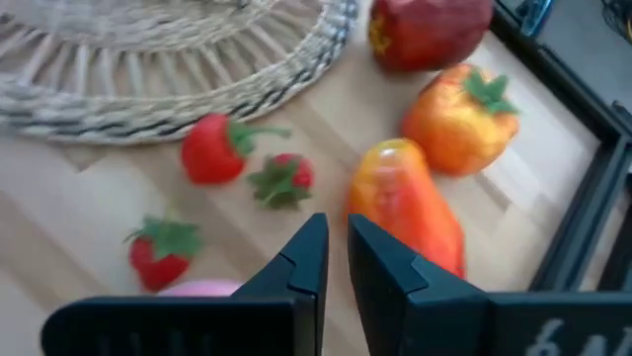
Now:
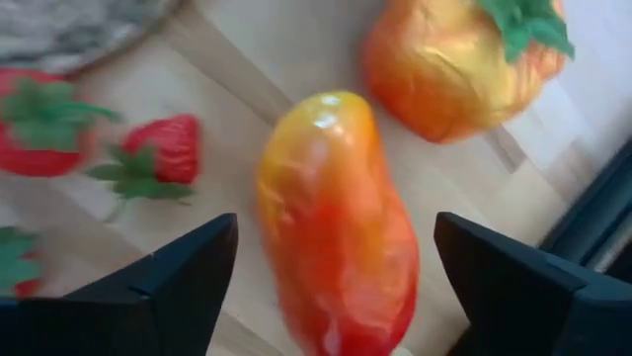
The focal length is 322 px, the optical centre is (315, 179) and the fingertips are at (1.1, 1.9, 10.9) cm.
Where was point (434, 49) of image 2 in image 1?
[450, 114]
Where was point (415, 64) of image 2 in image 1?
[440, 122]
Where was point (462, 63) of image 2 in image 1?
[467, 120]
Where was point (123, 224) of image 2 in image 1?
[250, 227]
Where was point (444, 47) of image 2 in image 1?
[456, 113]
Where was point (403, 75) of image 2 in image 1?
[434, 130]
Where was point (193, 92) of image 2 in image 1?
[299, 143]
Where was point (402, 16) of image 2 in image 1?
[429, 99]
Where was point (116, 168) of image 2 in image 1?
[265, 176]
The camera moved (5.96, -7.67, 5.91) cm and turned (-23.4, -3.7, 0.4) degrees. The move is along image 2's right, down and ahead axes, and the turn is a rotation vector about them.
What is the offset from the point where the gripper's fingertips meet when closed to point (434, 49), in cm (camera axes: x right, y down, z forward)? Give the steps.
Same point in image 1: (450, 114)
Lens distortion: small
With the camera's turn undone = (450, 114) rotated by (23.4, 3.7, -0.4) degrees = (504, -52)
Shift in y = -52 − 49 = -101 px
Pixels from centre = -52 − 179 = -231 px
Depth = (focal length × move down − pixels from centre × move ahead) / shift = (322 × (-7.67) − (-231) × 5.91) / (-101) = (-2469.74 − (-1365.21)) / (-101) = -1104.53 / (-101) = 10.9 cm
Right of the camera = (x − centre x) × depth / focal length = (434 − 315) × 10.9 / 322 = 4.0 cm
Down from the camera = (y − centre y) × depth / focal length = (49 − 179) × 10.9 / 322 = -4.4 cm
From the fingertips = (right, down, depth) − fingertips = (4.0, -4.4, 10.9) − (1.1, 1.9, 10.9) = (2.9, -6.3, 0.0) cm
Between the fingers? no
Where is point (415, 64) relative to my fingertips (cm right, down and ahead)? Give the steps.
Same point in image 1: (440, 122)
Lens distortion: small
With the camera's turn undone = (440, 122) rotated by (23.4, 3.7, -0.4) degrees = (490, -40)
Shift in y = -40 − 64 = -104 px
Pixels from centre = -40 − 179 = -219 px
Depth = (focal length × move down − pixels from centre × move ahead) / shift = (322 × (-7.67) − (-219) × 5.91) / (-104) = (-2469.74 − (-1294.29)) / (-104) = -1175.45 / (-104) = 11.3 cm
Right of the camera = (x − centre x) × depth / focal length = (415 − 315) × 11.3 / 322 = 3.5 cm
Down from the camera = (y − centre y) × depth / focal length = (64 − 179) × 11.3 / 322 = -4.0 cm
From the fingertips = (right, down, depth) − fingertips = (3.5, -4.0, 11.3) − (1.1, 1.9, 10.9) = (2.4, -5.9, 0.4) cm
Between the fingers? no
